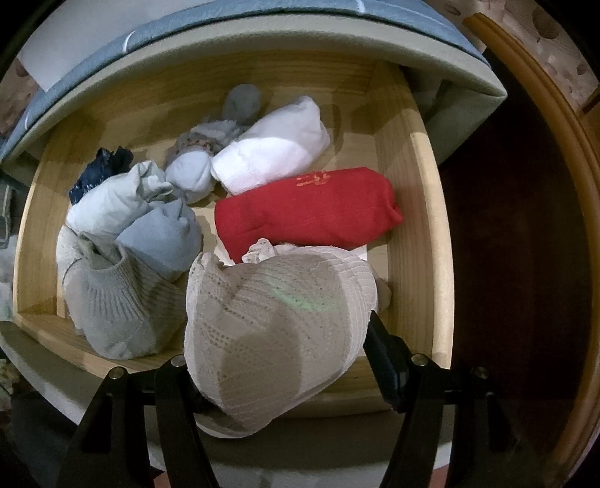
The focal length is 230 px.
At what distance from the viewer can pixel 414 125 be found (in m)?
0.132

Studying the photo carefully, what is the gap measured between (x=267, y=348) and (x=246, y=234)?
97 mm

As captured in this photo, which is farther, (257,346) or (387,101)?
(387,101)

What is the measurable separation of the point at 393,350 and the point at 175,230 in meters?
0.145

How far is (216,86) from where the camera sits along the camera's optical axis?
7.70 inches

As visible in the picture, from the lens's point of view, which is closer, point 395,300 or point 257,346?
point 257,346

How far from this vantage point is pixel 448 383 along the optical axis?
6.3cm

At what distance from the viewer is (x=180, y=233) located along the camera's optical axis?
146 millimetres

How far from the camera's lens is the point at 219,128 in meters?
0.175

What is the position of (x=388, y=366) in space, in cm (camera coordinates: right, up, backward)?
(3.5, -4.4, -7.6)

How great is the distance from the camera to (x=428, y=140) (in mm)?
130

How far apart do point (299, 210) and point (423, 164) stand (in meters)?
0.088

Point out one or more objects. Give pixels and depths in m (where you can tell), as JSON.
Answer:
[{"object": "grey sock roll", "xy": [120, 312]}, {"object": "white roll", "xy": [274, 150]}, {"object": "red roll", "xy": [307, 210], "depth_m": 0.151}, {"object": "drawer", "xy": [427, 225], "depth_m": 0.123}]

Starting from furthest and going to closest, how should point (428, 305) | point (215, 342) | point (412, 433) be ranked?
point (428, 305) → point (215, 342) → point (412, 433)

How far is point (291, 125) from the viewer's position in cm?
15.6

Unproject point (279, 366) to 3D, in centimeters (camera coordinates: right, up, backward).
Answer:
(-0.6, -4.0, -7.6)

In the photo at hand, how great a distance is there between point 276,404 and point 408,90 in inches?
8.62

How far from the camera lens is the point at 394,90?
0.143 meters
